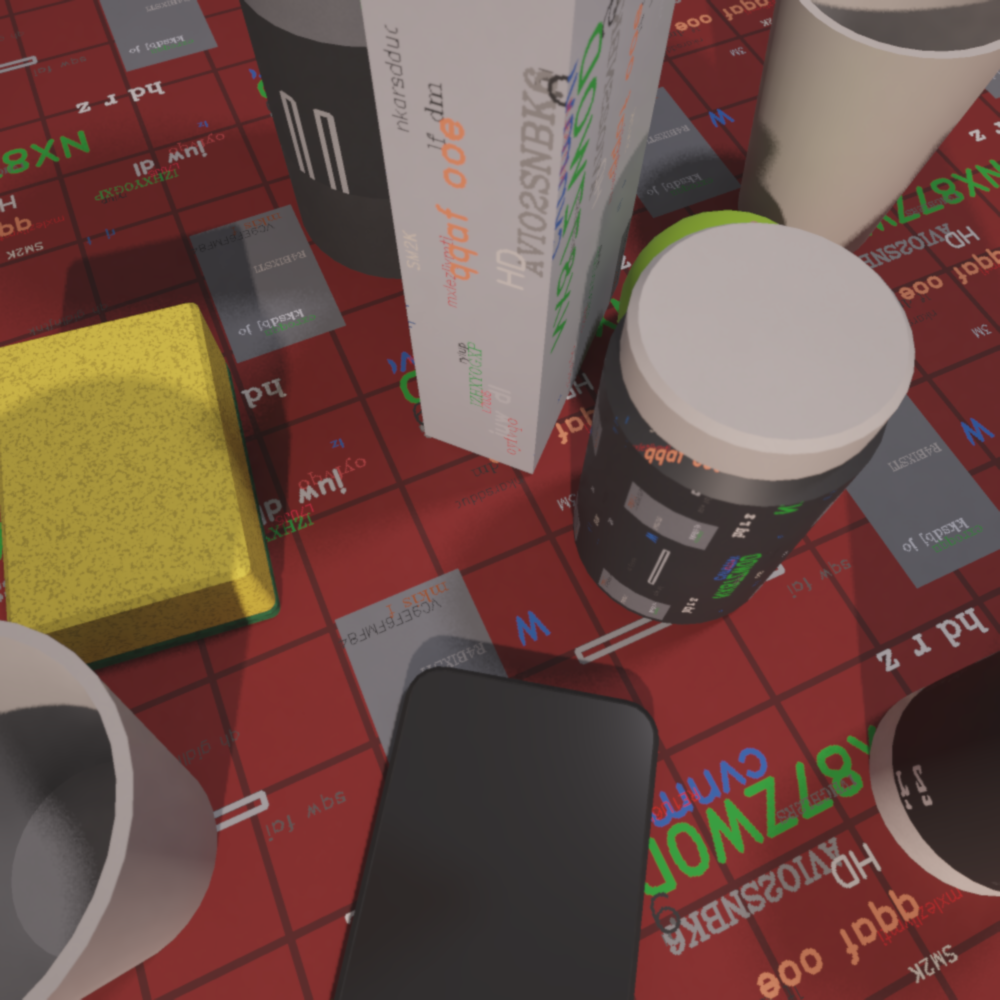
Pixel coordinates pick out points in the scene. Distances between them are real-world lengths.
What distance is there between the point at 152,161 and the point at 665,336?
0.270 meters

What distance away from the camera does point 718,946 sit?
0.707 feet

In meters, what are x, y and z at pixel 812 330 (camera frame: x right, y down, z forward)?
(0.064, -0.035, 0.167)

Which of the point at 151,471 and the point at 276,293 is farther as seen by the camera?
the point at 276,293

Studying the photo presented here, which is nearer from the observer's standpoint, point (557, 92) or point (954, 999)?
point (557, 92)

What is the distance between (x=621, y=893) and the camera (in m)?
0.213

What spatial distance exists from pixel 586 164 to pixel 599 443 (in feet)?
0.209

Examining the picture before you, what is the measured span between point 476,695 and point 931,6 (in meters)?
0.273

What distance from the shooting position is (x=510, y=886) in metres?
0.214

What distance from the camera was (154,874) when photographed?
0.538 feet

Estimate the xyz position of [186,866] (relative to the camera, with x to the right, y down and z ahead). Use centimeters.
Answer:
(-7.3, 8.5, 19.0)

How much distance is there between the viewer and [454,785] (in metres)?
0.225

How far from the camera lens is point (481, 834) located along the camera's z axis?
0.219m

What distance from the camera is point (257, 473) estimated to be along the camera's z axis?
0.276m

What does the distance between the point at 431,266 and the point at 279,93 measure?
0.337ft

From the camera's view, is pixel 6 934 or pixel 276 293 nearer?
pixel 6 934

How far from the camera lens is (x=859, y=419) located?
0.158 m
